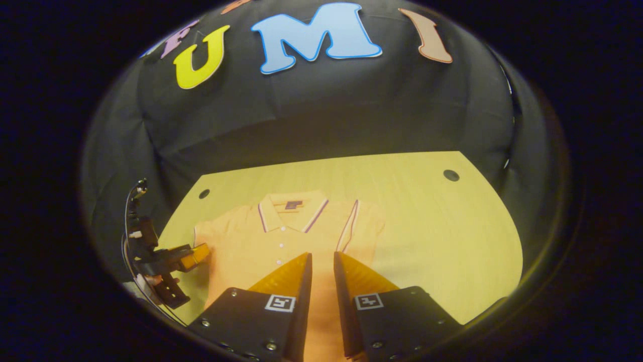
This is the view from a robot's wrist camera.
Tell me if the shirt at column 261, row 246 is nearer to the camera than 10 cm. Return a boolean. false
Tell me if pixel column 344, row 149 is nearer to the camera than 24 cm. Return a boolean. false
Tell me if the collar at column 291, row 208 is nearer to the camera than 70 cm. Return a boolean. true
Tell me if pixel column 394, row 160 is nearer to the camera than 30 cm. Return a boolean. false
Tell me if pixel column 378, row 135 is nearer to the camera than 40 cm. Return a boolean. false
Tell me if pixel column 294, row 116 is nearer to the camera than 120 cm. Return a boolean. true
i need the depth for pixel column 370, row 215 33.2 cm
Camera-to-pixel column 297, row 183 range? 50.3 cm
